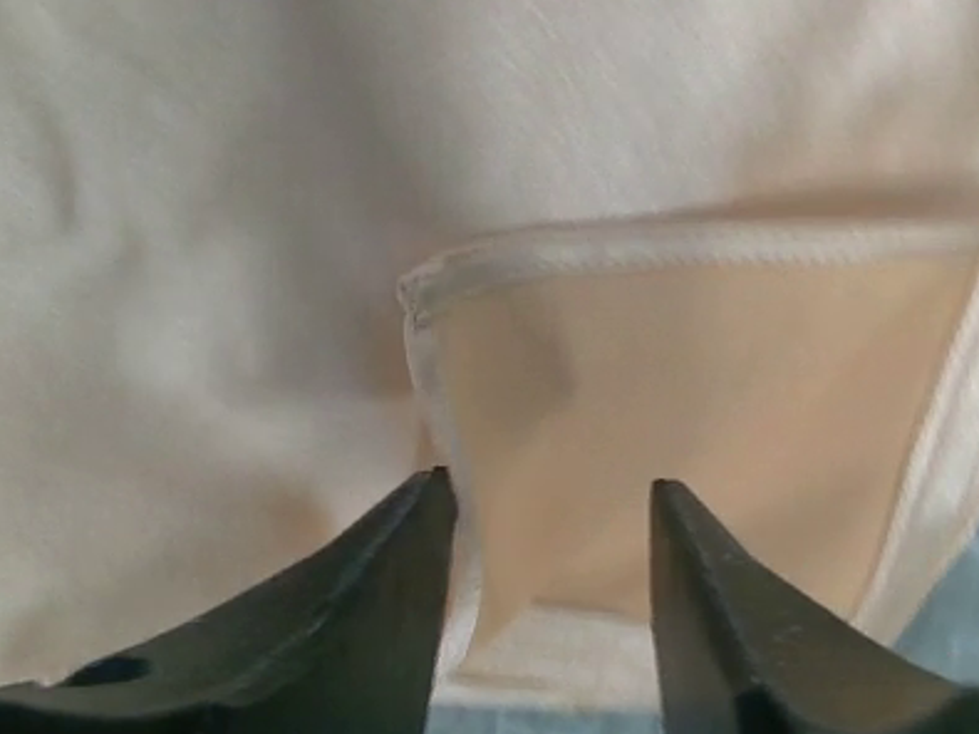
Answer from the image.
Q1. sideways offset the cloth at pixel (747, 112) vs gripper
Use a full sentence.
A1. Measured sideways from the fingers, the position of the cloth at pixel (747, 112) is 34 mm to the right.

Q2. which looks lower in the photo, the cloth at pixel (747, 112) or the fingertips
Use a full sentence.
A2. In the photo, the fingertips appear lower than the cloth at pixel (747, 112).

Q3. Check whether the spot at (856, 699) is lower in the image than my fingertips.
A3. Yes.

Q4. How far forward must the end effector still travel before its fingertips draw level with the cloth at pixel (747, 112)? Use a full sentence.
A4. The approach-axis offset between the TCP and the cloth at pixel (747, 112) is 66 mm.

